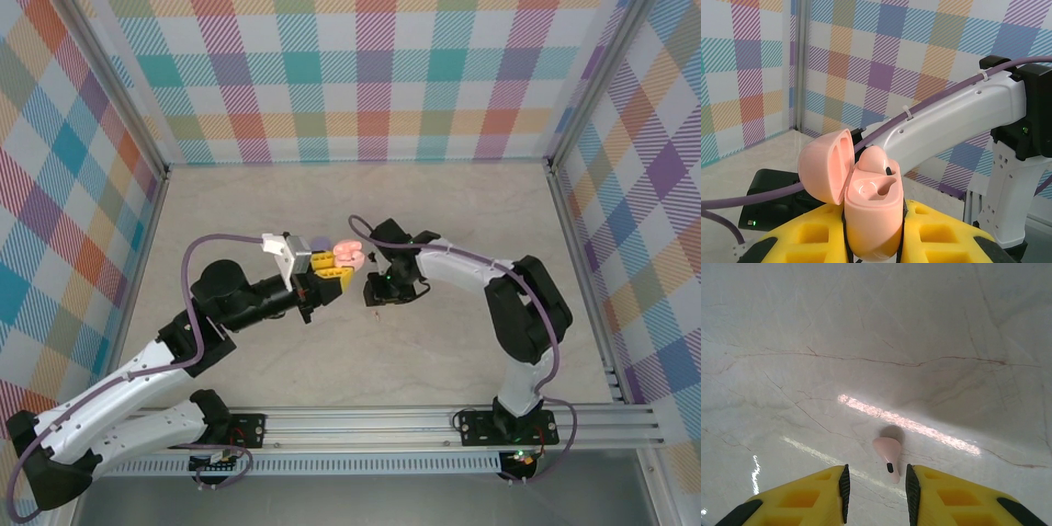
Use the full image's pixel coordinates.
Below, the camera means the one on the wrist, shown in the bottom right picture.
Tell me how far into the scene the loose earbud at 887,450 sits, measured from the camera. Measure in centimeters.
12.0 cm.

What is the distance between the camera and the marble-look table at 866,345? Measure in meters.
That's 0.113 m.

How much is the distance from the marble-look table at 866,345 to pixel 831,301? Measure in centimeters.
Straight line: 2.9 cm.

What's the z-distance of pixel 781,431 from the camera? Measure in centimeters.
I'd estimate 15.9 cm.

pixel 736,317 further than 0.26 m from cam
No

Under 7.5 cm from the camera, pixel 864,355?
No

